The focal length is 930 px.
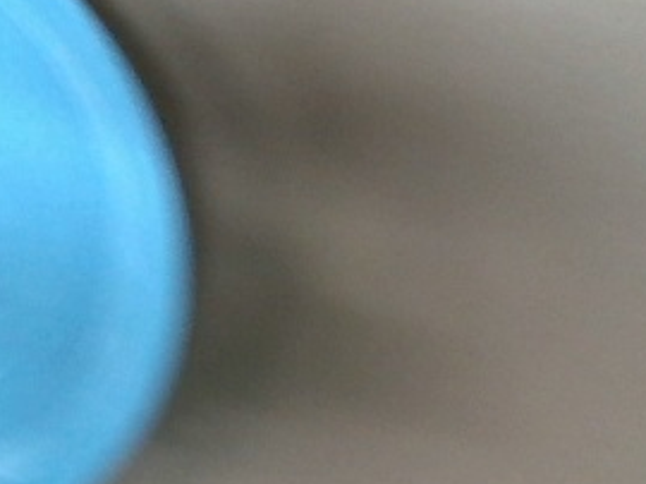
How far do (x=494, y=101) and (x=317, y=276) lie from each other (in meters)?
0.07

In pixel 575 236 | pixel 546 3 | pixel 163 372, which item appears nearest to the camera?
pixel 546 3

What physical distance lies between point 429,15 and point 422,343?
0.295ft

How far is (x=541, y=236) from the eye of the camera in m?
0.25

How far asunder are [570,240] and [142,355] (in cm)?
11.8

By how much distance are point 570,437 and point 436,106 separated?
0.349 ft

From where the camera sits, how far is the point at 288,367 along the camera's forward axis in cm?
26.8

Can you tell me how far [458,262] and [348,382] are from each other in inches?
1.88

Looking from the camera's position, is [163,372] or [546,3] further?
[163,372]

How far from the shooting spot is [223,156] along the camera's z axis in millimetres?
245

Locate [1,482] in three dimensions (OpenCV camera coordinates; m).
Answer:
(-0.095, 0.071, 0.265)

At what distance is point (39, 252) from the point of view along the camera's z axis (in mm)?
250

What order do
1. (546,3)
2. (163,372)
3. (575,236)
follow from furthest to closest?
(163,372), (575,236), (546,3)

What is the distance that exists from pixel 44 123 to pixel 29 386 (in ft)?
0.26

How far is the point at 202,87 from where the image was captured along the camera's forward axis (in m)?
0.24

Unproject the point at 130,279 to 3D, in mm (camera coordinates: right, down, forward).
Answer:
(-52, 10, 245)

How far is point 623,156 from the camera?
0.797 feet

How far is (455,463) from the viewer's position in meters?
0.28

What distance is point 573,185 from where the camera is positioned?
0.25 meters

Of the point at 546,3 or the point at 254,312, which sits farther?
the point at 254,312

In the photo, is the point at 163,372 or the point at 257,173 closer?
the point at 257,173

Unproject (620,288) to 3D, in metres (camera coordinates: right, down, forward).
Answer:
(0.080, 0.013, 0.256)

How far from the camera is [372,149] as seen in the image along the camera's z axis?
0.800ft
